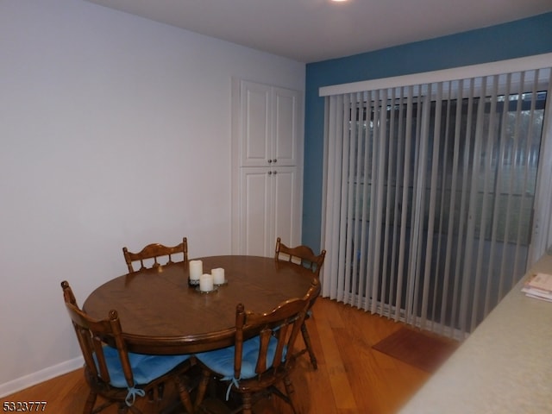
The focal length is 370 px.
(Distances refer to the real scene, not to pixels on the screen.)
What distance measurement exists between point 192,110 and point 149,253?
1.19 metres

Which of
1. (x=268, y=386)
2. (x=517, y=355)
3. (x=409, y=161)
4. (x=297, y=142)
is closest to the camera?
(x=517, y=355)

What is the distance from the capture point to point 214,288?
2064 millimetres

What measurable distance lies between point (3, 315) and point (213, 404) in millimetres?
1384

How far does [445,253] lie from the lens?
3.02 metres

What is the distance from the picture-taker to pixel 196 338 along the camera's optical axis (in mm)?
1547

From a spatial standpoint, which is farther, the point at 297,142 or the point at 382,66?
the point at 297,142

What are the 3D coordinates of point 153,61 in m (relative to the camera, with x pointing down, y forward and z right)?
(-1.06, 2.72, -0.89)

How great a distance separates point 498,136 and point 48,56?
3.02 m

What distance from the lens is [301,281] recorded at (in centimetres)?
222

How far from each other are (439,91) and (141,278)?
2.54 meters

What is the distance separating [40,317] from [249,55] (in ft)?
8.50

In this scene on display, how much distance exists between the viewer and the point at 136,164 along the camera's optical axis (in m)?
2.71

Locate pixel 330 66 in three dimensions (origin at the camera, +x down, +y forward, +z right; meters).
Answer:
(-1.37, 3.67, 0.54)

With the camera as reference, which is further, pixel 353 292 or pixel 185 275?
pixel 353 292

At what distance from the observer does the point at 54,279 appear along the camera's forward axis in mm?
2434

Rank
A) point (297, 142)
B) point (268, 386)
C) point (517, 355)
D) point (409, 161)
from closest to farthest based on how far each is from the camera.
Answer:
point (517, 355) → point (268, 386) → point (409, 161) → point (297, 142)

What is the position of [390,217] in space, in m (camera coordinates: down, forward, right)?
(0.10, 3.30, 1.01)

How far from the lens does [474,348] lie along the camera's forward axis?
3.43 ft

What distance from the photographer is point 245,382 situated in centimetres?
172

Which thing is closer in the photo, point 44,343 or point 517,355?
point 517,355

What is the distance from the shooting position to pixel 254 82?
3.40 meters

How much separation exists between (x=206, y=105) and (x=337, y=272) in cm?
204
